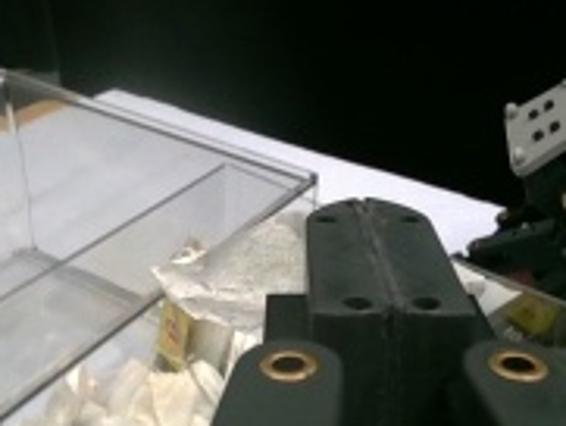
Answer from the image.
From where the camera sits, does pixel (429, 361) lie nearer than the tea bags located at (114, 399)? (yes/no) Yes
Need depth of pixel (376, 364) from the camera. 8.2 cm
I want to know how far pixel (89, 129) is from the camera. 32.9 cm
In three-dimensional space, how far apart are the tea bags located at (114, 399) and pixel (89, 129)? 15.2 cm
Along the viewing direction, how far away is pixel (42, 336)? 21.9 cm
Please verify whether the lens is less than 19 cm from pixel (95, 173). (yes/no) No
